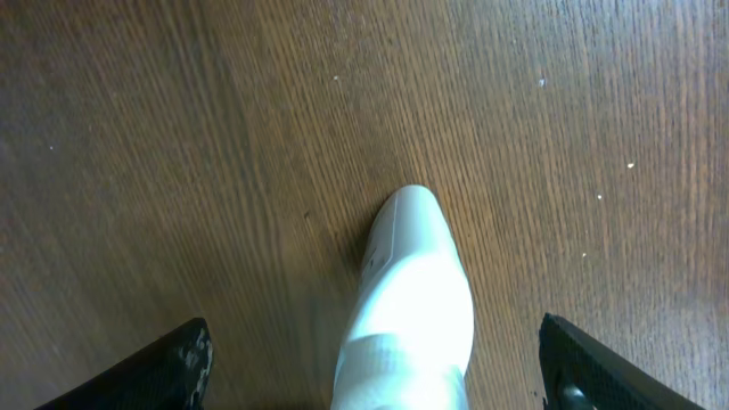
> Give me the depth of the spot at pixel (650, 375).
187 millimetres
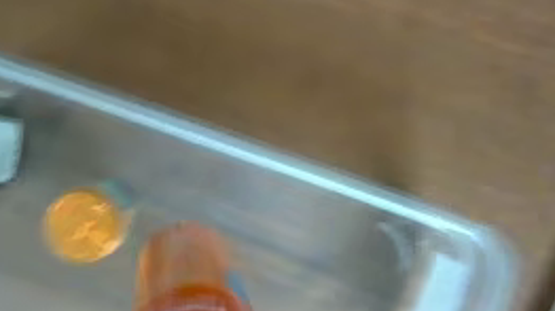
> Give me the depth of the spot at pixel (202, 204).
415 millimetres
